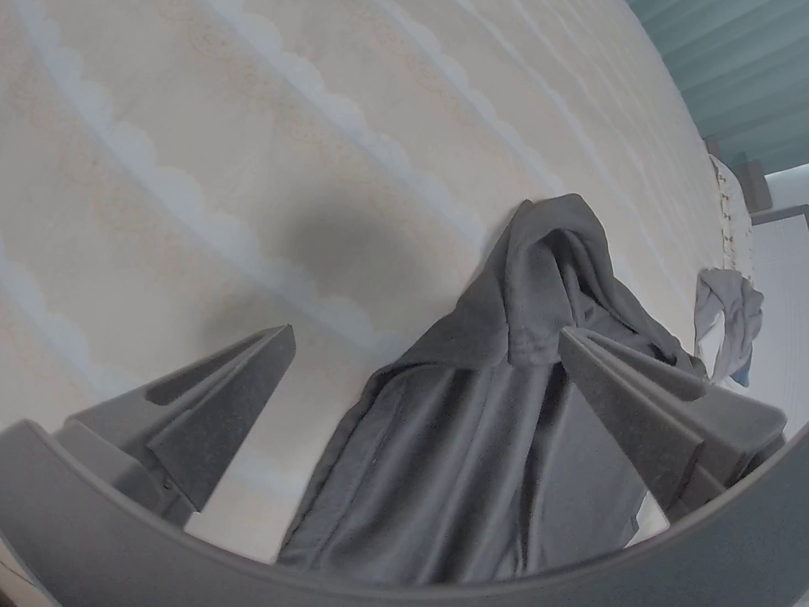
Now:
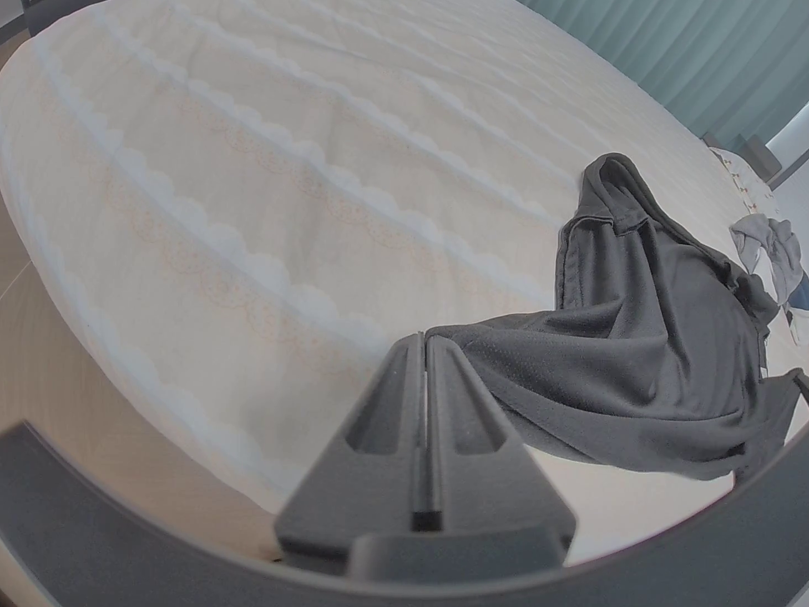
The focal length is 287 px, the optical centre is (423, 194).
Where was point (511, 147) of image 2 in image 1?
[354, 153]
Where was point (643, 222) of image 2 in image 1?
[568, 348]
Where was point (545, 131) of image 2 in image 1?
[472, 113]
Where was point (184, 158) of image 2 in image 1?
out of view
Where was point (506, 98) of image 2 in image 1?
[420, 32]
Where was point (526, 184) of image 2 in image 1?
[342, 253]
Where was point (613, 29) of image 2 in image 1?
out of view
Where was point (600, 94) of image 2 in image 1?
[612, 58]
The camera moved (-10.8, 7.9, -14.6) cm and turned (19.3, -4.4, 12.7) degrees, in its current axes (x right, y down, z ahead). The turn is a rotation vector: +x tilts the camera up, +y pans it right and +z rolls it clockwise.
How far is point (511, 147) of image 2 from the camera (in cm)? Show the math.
Match in image 1: (354, 153)
Lens distortion: small
Corrected for the turn = (354, 153) rotated by (-19.3, 4.4, -12.7) degrees = (379, 264)
Disparity in x = 379 − 511 = -132 px
Pixels from centre = 379 − 423 = -44 px
Depth = (focal length × move right − pixels from centre × move ahead) ÷ disparity = (287 × (-10.8) − (-44) × (-14.6)) ÷ (-132) = (-3099.6 − 642.4) ÷ (-132) = -3742 ÷ (-132) = 28.3 cm
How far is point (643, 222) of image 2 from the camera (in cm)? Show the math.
Match in image 1: (568, 348)
Lens distortion: too large to triangulate
Estimated depth ≈ 24.7 cm
